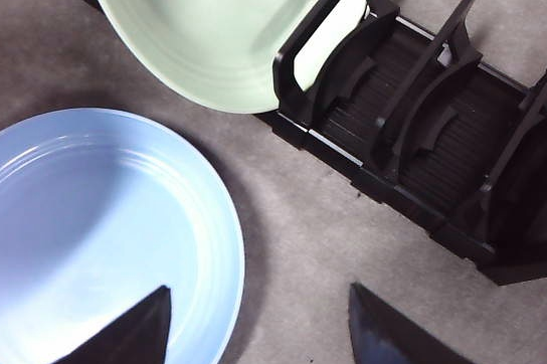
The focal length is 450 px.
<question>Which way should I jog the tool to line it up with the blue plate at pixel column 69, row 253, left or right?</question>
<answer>Confirmed: left.</answer>
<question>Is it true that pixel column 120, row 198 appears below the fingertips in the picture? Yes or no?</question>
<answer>No.</answer>
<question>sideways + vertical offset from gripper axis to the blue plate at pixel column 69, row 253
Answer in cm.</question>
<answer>The gripper should go 11.6 cm left and 6.6 cm down.</answer>
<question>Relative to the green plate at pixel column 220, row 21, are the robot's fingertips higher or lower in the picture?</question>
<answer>In the picture, the robot's fingertips appear lower than the green plate at pixel column 220, row 21.</answer>
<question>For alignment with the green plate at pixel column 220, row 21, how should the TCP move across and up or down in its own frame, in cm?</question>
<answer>It's 2.2 cm left and 6.8 cm up.</answer>
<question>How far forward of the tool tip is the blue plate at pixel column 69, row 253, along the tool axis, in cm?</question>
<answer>The blue plate at pixel column 69, row 253: 14.3 cm.</answer>
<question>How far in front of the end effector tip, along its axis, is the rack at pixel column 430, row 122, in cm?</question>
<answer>It's 18.1 cm.</answer>
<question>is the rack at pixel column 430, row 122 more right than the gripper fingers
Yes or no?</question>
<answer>yes</answer>
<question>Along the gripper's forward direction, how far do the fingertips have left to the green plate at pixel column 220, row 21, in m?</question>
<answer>Around 0.186 m forward.</answer>
